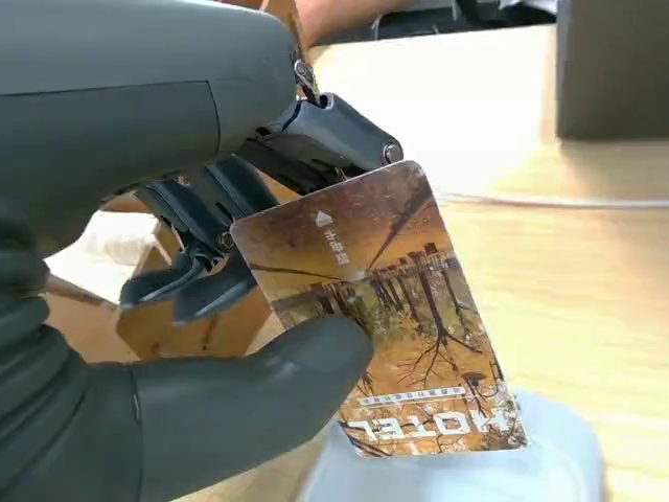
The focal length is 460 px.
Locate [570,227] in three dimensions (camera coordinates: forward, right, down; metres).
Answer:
(0.234, 0.125, -0.012)

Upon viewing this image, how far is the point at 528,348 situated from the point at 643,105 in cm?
16.4

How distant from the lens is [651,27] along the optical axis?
8.04 inches

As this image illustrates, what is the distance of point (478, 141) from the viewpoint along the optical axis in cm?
31.2

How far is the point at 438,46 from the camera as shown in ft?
1.433

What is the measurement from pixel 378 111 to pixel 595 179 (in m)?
0.178

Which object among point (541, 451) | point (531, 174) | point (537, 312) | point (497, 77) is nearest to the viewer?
point (541, 451)

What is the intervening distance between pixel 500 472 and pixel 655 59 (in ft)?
0.695

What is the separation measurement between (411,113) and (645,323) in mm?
235

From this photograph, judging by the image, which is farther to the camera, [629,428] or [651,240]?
[651,240]

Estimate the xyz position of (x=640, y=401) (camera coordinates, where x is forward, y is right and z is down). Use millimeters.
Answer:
(159, 112, 55)

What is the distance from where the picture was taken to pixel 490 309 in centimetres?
20.4

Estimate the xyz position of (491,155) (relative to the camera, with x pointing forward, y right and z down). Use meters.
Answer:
(0.298, 0.105, -0.064)

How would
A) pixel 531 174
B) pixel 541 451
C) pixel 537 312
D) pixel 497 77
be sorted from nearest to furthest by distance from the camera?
pixel 541 451 < pixel 537 312 < pixel 531 174 < pixel 497 77

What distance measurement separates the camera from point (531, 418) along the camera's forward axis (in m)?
0.154

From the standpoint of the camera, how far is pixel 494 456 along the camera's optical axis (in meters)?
0.148

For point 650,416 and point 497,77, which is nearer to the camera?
point 650,416

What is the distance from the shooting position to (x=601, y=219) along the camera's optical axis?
0.234 metres

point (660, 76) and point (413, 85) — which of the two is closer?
point (660, 76)

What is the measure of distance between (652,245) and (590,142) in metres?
0.097

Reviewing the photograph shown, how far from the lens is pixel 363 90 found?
40.5cm

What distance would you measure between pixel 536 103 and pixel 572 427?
0.260 m

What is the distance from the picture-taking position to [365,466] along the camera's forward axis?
0.156 metres
